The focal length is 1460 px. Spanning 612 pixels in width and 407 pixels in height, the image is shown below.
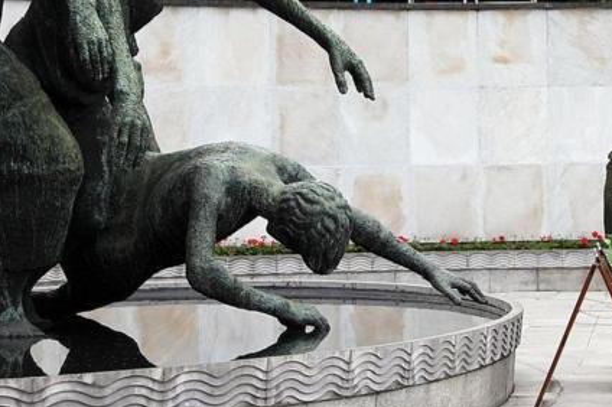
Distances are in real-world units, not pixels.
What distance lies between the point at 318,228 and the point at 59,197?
123cm

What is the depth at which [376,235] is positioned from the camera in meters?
7.55

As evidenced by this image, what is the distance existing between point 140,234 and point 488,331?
1.86 m

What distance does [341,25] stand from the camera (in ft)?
55.6

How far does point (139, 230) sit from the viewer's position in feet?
23.8

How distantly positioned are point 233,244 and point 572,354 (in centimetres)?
649

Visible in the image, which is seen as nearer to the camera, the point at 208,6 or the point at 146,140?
the point at 146,140

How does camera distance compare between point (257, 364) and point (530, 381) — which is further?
point (530, 381)

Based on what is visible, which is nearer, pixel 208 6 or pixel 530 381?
pixel 530 381

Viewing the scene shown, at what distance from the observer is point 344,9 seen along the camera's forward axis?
16929 millimetres

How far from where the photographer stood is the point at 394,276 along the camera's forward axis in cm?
1616

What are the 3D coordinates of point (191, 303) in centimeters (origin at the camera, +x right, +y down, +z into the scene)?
(-78, 68, 992)

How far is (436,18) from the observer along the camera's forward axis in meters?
17.0

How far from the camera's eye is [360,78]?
7720mm

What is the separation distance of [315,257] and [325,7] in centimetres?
1016

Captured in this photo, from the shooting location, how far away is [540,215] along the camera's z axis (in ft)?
55.9

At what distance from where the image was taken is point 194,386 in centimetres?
590

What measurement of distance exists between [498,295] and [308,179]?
929cm

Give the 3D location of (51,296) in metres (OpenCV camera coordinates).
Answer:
(-1.41, 0.52, 8.16)

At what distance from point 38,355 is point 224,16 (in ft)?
33.7

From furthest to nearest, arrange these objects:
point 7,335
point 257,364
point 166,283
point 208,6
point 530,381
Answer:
point 208,6
point 166,283
point 530,381
point 7,335
point 257,364

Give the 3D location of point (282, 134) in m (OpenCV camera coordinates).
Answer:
(-0.27, -0.79, 16.80)

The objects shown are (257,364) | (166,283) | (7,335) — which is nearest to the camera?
(257,364)
